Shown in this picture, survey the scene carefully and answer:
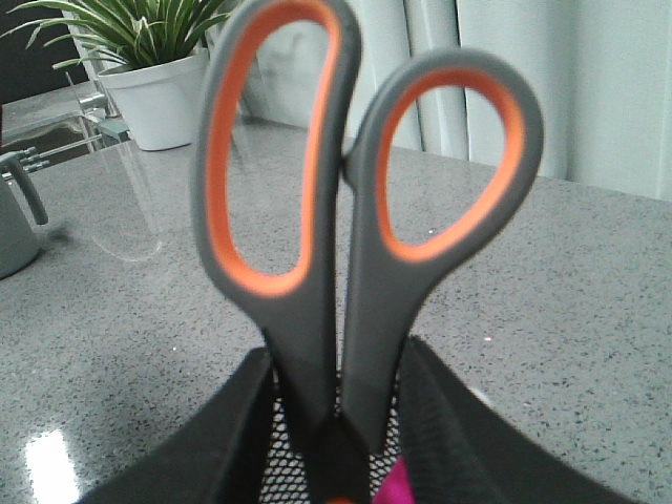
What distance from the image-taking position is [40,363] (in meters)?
0.371

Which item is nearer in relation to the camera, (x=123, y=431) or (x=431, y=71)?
(x=431, y=71)

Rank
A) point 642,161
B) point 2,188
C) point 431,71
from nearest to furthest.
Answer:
point 431,71
point 642,161
point 2,188

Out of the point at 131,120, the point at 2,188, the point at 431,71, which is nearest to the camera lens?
the point at 431,71

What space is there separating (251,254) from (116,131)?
75.6cm

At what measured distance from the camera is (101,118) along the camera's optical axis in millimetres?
1208

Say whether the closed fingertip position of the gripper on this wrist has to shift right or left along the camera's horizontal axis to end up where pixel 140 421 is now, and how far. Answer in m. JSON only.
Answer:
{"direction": "left", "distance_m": 0.117}

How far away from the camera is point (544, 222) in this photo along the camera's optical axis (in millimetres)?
427

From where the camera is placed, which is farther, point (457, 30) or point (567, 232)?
point (457, 30)

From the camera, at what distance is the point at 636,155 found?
0.445 metres

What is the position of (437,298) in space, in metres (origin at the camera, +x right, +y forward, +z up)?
(0.068, 0.358, -0.040)

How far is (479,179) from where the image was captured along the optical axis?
0.530 metres

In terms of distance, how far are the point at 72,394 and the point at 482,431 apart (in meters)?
0.328

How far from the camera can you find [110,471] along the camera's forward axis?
27.1cm

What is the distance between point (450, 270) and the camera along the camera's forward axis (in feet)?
0.323

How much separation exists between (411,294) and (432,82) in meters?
0.039

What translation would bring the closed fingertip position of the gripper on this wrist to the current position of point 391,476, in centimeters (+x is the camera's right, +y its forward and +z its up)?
(1.4, 2.8, -3.4)

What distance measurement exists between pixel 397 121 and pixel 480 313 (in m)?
0.263

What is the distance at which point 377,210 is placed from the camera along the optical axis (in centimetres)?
9.6

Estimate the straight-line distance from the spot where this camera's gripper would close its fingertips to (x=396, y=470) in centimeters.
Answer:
5.2

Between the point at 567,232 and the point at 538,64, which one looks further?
the point at 538,64

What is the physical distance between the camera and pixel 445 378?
0.094 m

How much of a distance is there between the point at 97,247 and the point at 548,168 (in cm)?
47.0

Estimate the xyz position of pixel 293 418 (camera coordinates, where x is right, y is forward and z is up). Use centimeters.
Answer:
(-0.9, 10.5, -3.6)

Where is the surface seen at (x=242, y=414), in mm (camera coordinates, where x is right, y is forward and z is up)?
(-16, 82, -28)

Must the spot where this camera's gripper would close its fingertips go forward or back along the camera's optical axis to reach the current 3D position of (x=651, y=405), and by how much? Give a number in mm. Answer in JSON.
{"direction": "forward", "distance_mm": 133}
